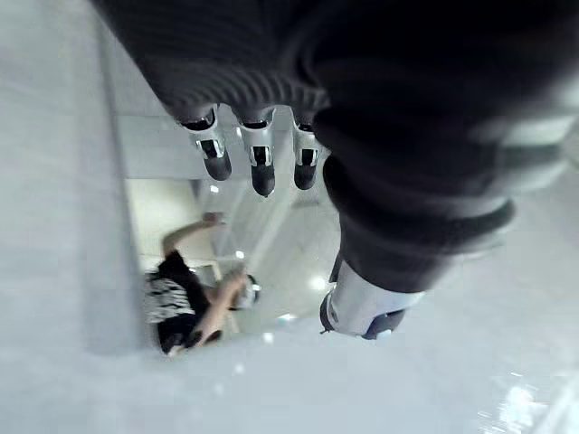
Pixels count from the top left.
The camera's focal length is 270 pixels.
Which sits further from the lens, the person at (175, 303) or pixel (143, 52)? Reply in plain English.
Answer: The person at (175, 303), it's more distant.
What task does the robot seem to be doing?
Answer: No clear task; the hand isn't visibly holding anything
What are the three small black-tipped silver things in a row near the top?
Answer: Robotic fingers
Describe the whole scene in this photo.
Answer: Dark robotic fingers with silver metal parts reach in from the top and right, close to the camera. Behind them is a blurry, pale grey indoor space with some bright spots of light. At the lower left, someone in a black shirt with white print appears tilted on their side.
